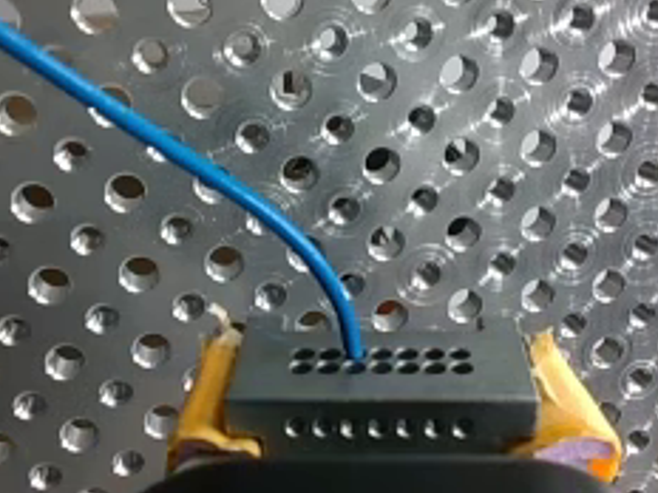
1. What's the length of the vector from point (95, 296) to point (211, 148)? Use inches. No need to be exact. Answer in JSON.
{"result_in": 2}
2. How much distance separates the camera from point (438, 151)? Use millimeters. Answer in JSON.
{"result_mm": 207}
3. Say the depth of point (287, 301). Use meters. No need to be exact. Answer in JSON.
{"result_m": 0.21}
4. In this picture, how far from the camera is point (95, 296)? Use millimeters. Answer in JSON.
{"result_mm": 205}
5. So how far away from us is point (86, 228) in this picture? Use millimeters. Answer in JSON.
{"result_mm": 202}
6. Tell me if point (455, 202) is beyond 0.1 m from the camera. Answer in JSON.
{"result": true}
